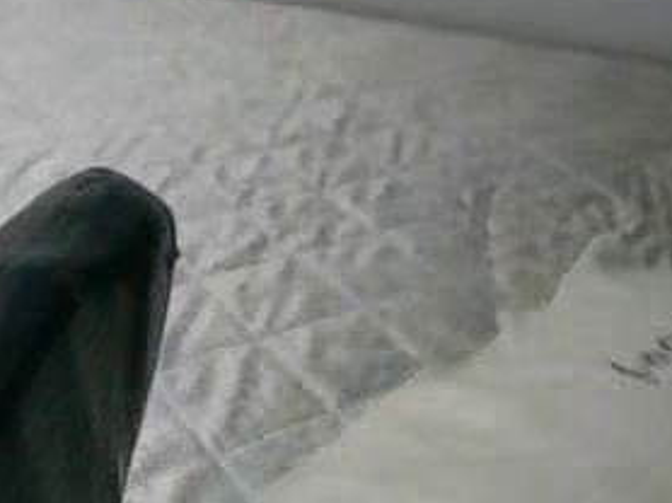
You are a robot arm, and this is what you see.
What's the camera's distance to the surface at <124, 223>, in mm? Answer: The surface at <124, 223> sits about 92 mm away.
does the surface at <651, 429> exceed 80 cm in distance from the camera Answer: No.
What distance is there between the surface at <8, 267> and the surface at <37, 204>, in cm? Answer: The distance is about 1.7 cm.
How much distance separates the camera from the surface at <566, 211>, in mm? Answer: It's about 1035 mm away.
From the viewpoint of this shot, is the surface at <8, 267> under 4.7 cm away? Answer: No.
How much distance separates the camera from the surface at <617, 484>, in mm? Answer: 464 mm, roughly.
